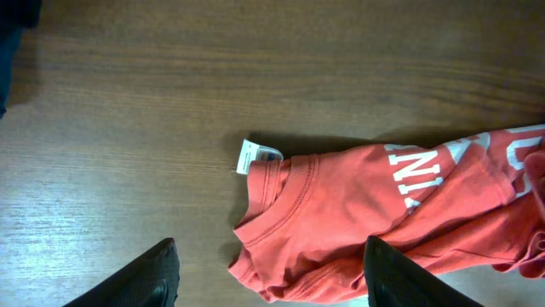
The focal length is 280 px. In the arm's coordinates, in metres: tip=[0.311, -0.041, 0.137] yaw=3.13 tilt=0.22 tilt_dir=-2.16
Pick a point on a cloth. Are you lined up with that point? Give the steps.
Cloth: pixel (444, 199)
Spot straight below the gripper: (251, 149)
Offset right in the picture ~ 0.169 m
Offset up in the picture ~ -0.045 m
Picture right, in the arm's axes = (cos(yaw), sin(yaw)) = (cos(3.13), sin(3.13)) = (-1.000, 0.012)
Picture up, in the arm's axes = (-sin(yaw), cos(yaw)) = (-0.012, -1.000)
Move = offset right * picture right + offset up * picture up = 0.169 * (-1.000, 0.012) + (-0.045) * (-0.012, -1.000) = (-0.168, 0.047) m
New position = tip + move = (0.311, -0.041) + (-0.168, 0.047) = (0.143, 0.006) m
Distance to move = sqrt((-0.168)**2 + 0.047**2) = 0.174 m
Lined up (within 0.02 m)? 0.174 >= 0.02, so no
